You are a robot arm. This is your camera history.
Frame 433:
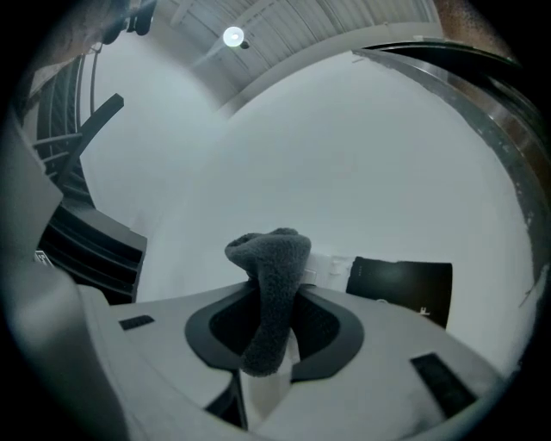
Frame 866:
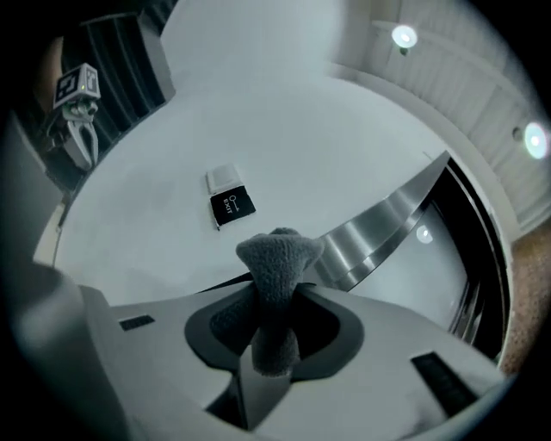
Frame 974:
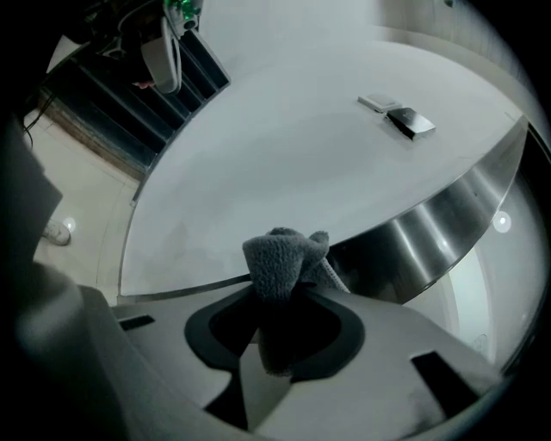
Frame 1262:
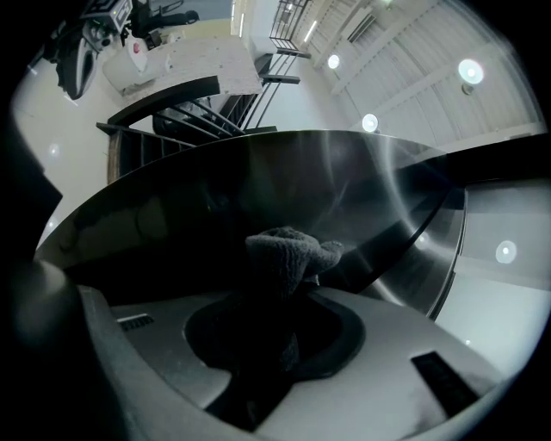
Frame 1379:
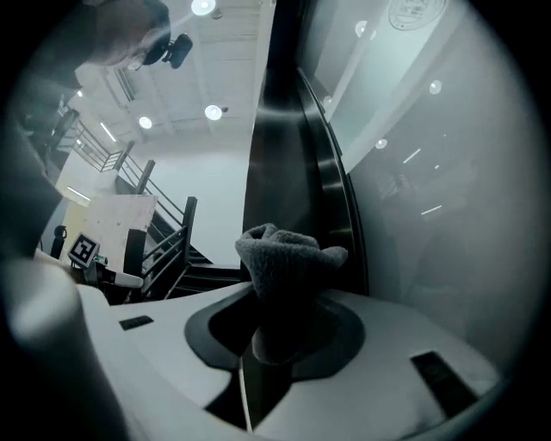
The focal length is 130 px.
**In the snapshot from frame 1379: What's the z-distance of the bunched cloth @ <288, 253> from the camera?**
Approximately 77 millimetres.

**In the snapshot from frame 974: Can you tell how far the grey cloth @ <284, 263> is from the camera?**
Approximately 78 millimetres.

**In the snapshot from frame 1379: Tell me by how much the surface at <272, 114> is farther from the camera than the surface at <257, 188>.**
Approximately 123 millimetres.

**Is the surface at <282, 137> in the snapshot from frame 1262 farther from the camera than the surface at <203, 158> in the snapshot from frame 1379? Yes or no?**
No.

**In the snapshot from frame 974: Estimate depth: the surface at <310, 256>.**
Approximately 87 millimetres.

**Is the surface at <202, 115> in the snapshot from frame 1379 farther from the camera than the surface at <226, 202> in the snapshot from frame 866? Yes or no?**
Yes.

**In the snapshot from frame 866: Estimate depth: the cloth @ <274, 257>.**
Approximately 79 millimetres.

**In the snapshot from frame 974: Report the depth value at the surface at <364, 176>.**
Approximately 163 millimetres.

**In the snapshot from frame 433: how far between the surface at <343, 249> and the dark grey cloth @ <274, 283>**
Approximately 62 millimetres.

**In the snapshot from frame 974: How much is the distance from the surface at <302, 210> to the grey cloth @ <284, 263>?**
Approximately 113 millimetres.

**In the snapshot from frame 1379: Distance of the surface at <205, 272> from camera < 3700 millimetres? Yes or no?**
Yes.

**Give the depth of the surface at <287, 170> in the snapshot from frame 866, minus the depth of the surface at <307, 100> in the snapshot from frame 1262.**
-2732 millimetres.

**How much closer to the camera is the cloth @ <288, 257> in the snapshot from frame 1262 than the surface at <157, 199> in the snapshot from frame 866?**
208 millimetres.

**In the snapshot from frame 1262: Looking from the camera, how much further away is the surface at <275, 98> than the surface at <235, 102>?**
Approximately 632 millimetres.

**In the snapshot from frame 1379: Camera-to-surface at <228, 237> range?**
Approximately 3146 millimetres.

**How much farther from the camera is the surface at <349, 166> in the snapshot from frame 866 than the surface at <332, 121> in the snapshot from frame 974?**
120 millimetres.

